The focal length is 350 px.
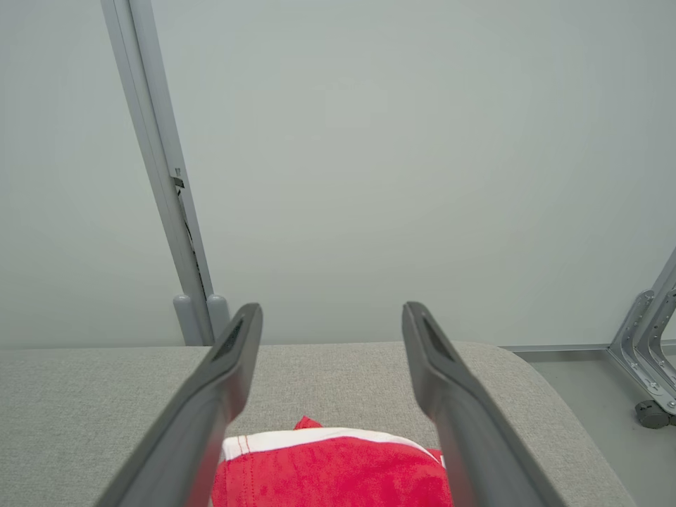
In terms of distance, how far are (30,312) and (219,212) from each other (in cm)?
52.2

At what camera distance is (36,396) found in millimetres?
348

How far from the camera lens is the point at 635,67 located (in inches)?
22.11

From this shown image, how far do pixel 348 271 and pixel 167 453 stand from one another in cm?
63.9

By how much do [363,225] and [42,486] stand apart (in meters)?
0.554

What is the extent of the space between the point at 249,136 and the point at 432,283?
0.446m

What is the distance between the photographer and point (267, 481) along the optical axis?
0.642 ft

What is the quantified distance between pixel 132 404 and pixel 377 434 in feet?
0.865

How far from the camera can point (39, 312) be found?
2.385 feet

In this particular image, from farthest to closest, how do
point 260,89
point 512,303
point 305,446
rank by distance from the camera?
1. point 512,303
2. point 260,89
3. point 305,446

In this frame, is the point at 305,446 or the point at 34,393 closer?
the point at 305,446

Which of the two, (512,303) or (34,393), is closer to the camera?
(34,393)

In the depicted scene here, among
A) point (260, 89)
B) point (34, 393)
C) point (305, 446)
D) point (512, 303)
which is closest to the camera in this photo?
point (305, 446)

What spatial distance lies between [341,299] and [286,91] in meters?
0.399

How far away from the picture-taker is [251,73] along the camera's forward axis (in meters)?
0.547

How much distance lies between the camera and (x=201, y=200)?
62.8 cm

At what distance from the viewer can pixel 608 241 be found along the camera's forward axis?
682mm

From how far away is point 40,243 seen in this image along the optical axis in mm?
654

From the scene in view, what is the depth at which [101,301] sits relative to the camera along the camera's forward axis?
71.8 cm

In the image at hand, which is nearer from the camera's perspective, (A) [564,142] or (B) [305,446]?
(B) [305,446]

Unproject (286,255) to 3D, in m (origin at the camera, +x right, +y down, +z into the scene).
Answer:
(-0.102, 0.003, 0.679)

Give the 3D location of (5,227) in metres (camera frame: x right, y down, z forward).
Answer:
(-0.650, -0.052, 0.638)

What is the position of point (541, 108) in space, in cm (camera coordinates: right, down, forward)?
(32.7, -23.4, 58.2)
